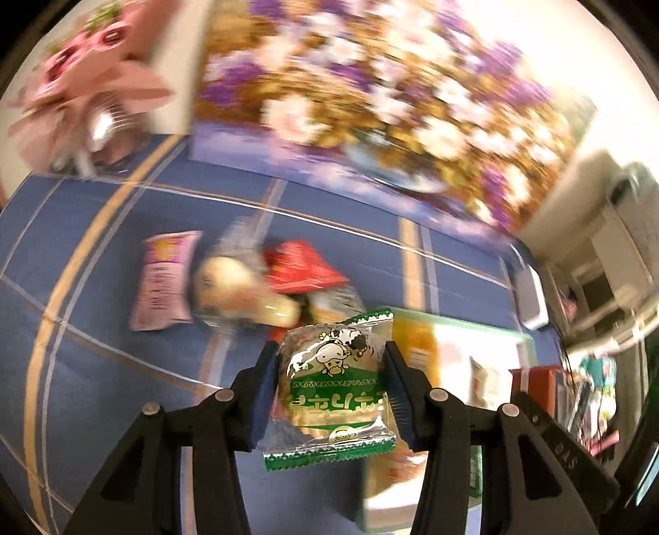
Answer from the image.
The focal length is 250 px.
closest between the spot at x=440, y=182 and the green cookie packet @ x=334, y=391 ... The green cookie packet @ x=334, y=391
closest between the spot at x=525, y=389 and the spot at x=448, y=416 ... The spot at x=448, y=416
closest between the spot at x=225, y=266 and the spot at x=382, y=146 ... The spot at x=225, y=266
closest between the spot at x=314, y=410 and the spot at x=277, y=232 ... The spot at x=314, y=410
